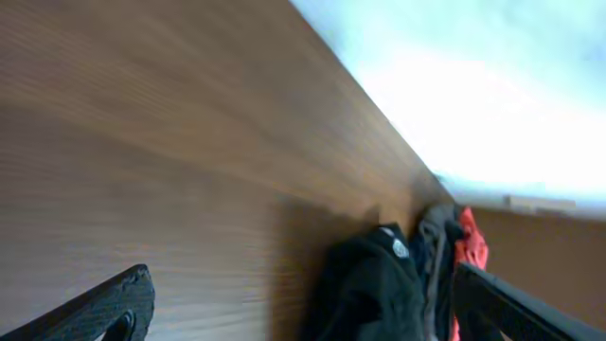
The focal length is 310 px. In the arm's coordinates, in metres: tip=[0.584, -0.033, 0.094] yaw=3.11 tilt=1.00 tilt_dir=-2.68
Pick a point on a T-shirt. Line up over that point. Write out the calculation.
T-shirt: at (368, 290)
Going straight down, the gripper lands at: (137, 229)
Gap right in the picture ≈ 0.185 m
Gap up in the picture ≈ -0.083 m
Picture right, in the arm's axes = (cos(yaw), sin(yaw)) = (cos(3.11), sin(3.11)) = (-1.000, 0.032)
Picture up, in the arm's axes = (-sin(yaw), cos(yaw)) = (-0.032, -1.000)
Move = gap right * picture right + gap up * picture up = 0.185 * (-1.000, 0.032) + (-0.083) * (-0.032, -1.000) = (-0.182, 0.089) m
Goal = tip + move = (0.584, -0.033) + (-0.182, 0.089) = (0.402, 0.056) m
Length of the move = sqrt((-0.182)^2 + 0.089^2) = 0.203 m
Lined up already (within 0.02 m)? 0.203 >= 0.02, so no
